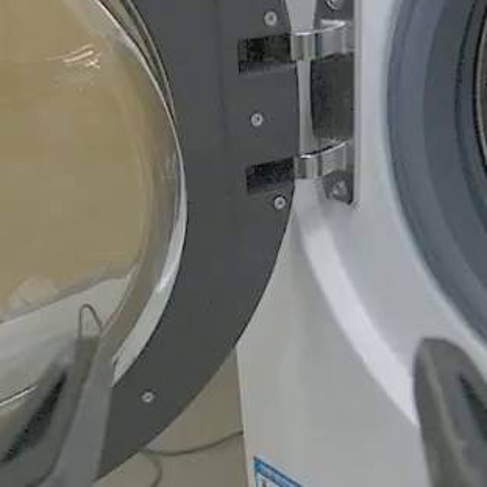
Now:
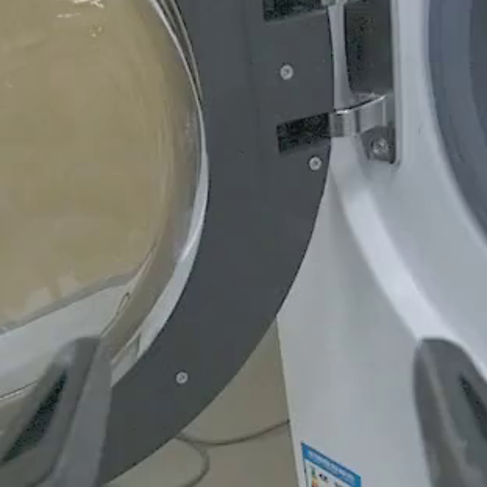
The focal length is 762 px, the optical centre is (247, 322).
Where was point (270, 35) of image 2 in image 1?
[244, 86]
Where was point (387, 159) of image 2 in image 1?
[345, 200]
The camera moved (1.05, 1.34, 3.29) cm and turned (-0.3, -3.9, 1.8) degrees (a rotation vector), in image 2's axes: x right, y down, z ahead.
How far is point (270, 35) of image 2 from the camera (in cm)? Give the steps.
Match in image 1: (244, 86)
Lens distortion: small
Corrected for the turn = (244, 86) rotated by (0.3, 3.9, -1.8) degrees = (288, 81)
Disparity in y = 81 - 35 = 46 px
Pixels from centre = 81 - 322 = -241 px
Depth = (focal length · move down - pixels from centre · move ahead) / disparity = (762 · 1.34 - (-241) · 3.29) / 46 = (1021.08 - (-792.89)) / 46 = 1813.97 / 46 = 39.4 cm
